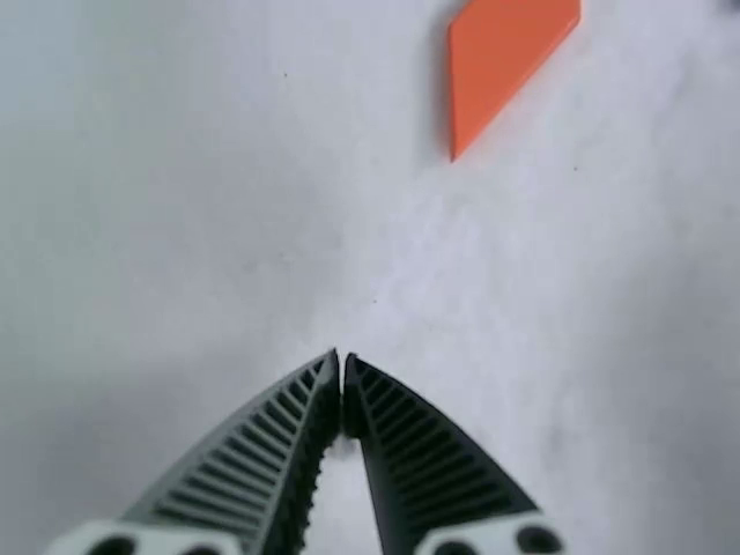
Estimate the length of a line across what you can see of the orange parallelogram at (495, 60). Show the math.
Actual size ≈ 2.5 cm
Endpoints: (450, 20), (523, 85)
Size in the image = √((523 - 450)² + (85 - 20)²) = 98 px
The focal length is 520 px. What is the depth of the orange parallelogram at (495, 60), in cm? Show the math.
Distance = focal length × actual size / size in the image = 520 × 2.5 / 98 = 13.3 cm
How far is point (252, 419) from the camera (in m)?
0.098
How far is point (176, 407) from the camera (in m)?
0.156
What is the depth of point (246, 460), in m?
0.088
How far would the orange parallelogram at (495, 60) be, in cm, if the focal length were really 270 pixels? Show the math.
Distance = focal length × actual size / size in the image = 270 × 2.5 / 98 = 6.9 cm
